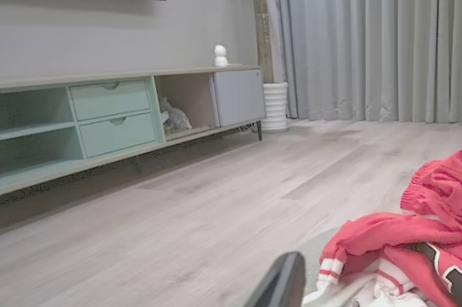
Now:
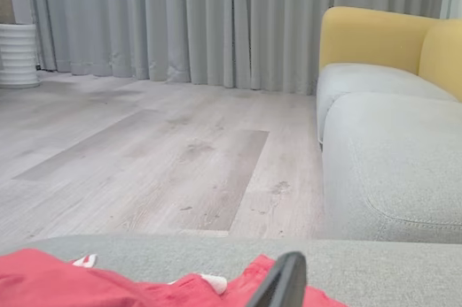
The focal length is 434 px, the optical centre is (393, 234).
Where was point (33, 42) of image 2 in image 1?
[285, 96]
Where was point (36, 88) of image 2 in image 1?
[286, 132]
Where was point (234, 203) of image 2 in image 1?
hidden
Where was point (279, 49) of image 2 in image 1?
out of view
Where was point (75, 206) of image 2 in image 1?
[324, 219]
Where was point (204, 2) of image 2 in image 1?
[412, 49]
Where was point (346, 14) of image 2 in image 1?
out of view
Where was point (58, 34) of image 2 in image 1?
[301, 88]
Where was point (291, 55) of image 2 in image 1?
out of view
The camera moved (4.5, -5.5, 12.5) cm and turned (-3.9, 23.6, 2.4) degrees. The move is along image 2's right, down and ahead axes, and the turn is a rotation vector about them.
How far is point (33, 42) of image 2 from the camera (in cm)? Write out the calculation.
Match in image 1: (285, 96)
Lens distortion: too large to triangulate
Depth by eye ≈ 251.9 cm
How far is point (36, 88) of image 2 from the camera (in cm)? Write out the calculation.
Match in image 1: (286, 132)
Lens distortion: too large to triangulate
Depth by eye ≈ 257.8 cm
